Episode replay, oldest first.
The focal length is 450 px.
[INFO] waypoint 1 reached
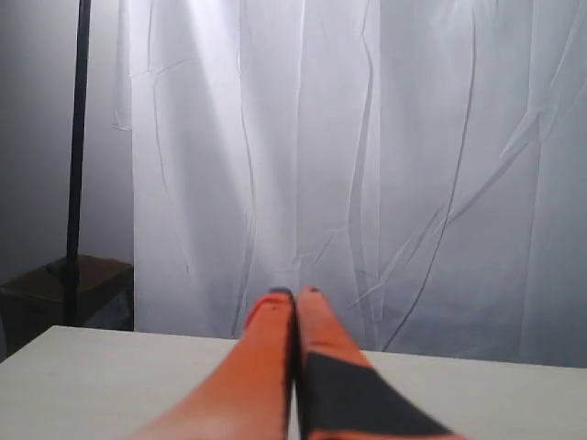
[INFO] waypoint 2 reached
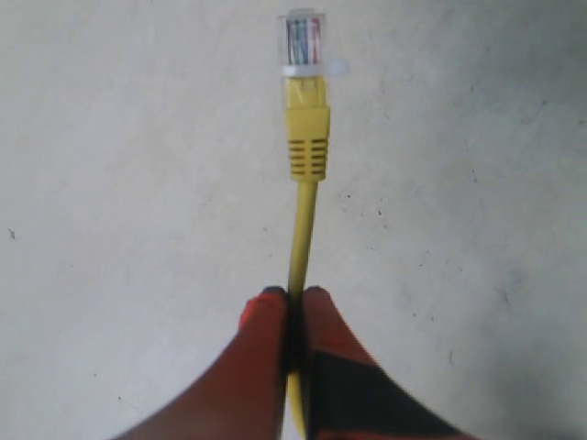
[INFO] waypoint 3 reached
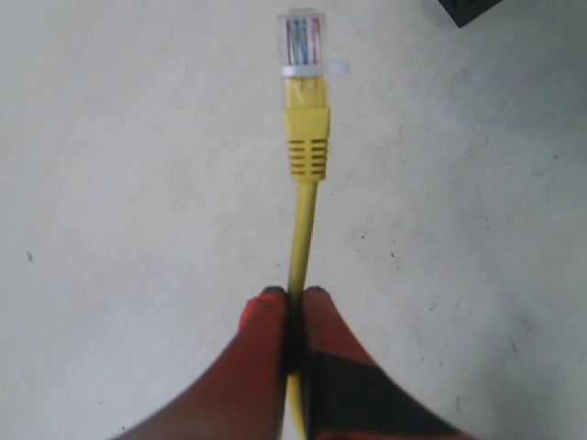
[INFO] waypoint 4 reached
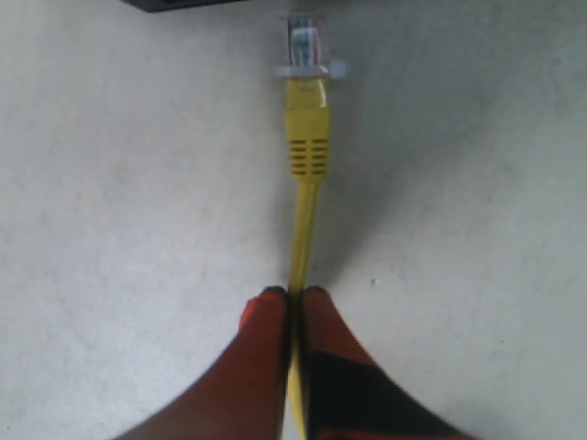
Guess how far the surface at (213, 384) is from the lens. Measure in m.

0.07 m

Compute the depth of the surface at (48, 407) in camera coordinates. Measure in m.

0.14 m

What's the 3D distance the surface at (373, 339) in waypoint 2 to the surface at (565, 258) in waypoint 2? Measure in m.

0.10 m

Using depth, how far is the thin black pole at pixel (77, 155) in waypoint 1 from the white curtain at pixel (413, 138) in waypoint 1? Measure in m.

0.58 m

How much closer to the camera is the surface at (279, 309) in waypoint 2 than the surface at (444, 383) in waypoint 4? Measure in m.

0.05 m

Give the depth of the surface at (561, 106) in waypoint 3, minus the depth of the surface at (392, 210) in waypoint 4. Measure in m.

0.09 m

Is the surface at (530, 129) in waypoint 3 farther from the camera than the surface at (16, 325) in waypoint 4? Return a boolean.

True

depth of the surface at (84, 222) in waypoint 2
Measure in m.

0.26 m

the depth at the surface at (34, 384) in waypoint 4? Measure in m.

0.14 m

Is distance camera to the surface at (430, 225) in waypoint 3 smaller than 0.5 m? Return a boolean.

True

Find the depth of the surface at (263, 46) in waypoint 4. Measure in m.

0.12 m

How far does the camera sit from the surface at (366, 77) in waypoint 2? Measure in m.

0.23 m

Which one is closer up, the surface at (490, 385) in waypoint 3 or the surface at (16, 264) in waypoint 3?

The surface at (490, 385) in waypoint 3

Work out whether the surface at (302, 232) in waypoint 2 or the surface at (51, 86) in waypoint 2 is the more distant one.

The surface at (51, 86) in waypoint 2

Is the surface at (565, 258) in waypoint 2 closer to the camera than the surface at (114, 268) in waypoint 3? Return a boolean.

True

